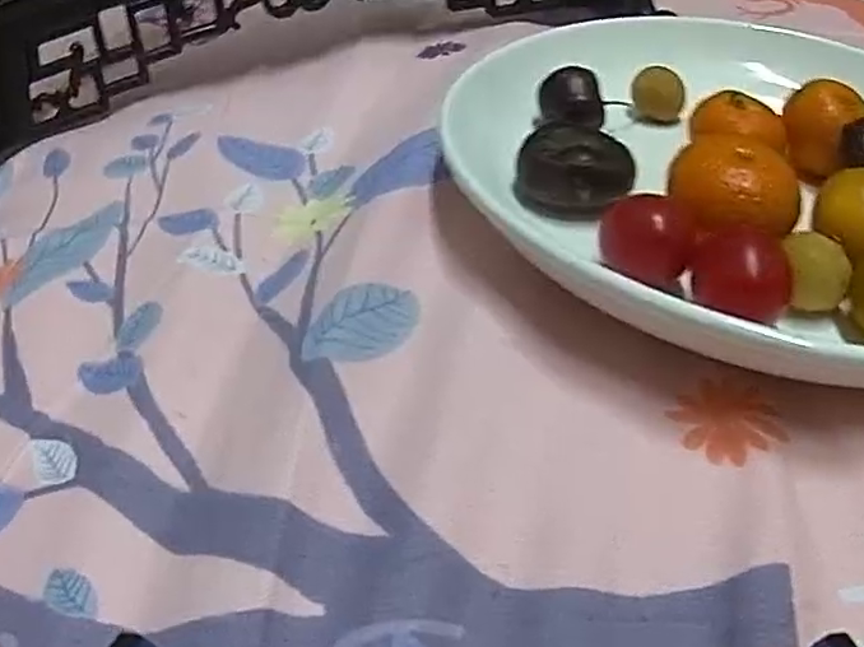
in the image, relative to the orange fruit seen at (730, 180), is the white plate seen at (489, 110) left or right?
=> left
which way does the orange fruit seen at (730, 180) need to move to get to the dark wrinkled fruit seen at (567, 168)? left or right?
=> left
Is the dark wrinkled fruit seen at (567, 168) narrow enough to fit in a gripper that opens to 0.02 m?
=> nope
